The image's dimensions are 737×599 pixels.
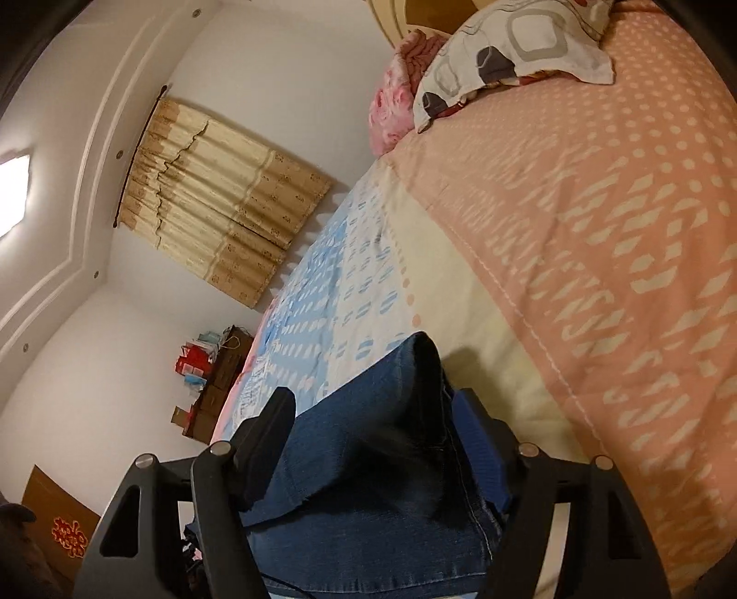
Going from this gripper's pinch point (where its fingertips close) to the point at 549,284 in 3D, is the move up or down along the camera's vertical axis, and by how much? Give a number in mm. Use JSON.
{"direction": "up", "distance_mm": 56}

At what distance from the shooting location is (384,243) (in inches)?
17.42

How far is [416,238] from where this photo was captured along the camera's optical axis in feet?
1.114

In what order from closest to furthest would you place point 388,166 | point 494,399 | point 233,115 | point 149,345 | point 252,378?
point 494,399, point 388,166, point 252,378, point 233,115, point 149,345

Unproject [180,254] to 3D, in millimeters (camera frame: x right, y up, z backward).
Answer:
(-1940, 630, -2343)

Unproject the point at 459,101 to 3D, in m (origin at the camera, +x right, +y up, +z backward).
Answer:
(0.175, 0.430, -0.423)

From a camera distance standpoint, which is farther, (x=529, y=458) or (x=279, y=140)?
(x=279, y=140)

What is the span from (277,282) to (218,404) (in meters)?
1.298

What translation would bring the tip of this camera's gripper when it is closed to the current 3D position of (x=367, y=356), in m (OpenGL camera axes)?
(-0.005, -0.005, -0.163)

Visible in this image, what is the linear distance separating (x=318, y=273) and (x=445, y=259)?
0.608 meters

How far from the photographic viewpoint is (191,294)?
2658 mm

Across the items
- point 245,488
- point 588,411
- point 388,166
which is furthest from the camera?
point 388,166

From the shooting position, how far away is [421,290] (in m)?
0.266

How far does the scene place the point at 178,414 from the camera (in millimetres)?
2156

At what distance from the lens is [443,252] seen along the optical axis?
0.263 meters

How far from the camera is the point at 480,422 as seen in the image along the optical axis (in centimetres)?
8.6

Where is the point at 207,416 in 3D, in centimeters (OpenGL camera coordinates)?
(-139.0, -85.0, -200.5)

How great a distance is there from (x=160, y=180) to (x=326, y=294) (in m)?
2.615

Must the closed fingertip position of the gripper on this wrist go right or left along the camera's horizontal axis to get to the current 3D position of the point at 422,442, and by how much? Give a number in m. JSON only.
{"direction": "right", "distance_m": 0.030}

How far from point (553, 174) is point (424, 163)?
361 mm

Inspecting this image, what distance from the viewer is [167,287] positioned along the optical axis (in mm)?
2587

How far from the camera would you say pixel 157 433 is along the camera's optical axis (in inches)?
77.36

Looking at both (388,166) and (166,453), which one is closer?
(388,166)

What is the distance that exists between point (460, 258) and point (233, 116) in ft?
8.314

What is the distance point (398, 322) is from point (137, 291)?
3.719 meters

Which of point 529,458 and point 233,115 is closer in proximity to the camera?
point 529,458

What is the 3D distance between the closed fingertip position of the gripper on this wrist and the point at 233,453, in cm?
7.3
